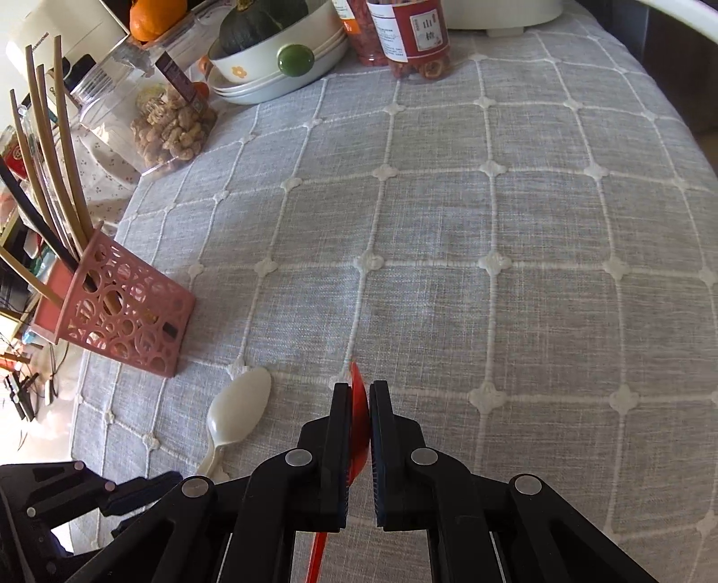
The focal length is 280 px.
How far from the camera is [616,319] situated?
0.440 feet

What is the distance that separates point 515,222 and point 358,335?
112 mm

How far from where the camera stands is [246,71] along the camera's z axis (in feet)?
0.832

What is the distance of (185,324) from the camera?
0.738ft

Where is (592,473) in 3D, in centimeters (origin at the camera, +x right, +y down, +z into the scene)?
(11.1, 8.2, 11.2)

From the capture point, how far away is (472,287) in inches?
6.63

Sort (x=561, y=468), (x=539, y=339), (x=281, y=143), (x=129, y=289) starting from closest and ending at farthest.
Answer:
(x=561, y=468), (x=539, y=339), (x=129, y=289), (x=281, y=143)

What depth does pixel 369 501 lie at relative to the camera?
144 millimetres

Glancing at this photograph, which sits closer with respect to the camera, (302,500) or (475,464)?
(302,500)

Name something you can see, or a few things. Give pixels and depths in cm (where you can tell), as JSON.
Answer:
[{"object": "red plastic spoon", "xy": [356, 417]}, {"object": "green knob", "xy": [298, 61], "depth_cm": 21.6}]

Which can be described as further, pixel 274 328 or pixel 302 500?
pixel 274 328

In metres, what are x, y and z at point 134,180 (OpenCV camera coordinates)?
(-0.459, -0.247, 0.525)

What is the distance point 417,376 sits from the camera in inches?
6.35

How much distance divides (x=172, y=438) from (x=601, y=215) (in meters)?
0.320

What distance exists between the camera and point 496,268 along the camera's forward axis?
0.167 meters

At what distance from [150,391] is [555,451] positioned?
0.274 m

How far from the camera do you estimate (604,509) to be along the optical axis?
102 mm

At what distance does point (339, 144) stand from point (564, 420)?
0.243 meters
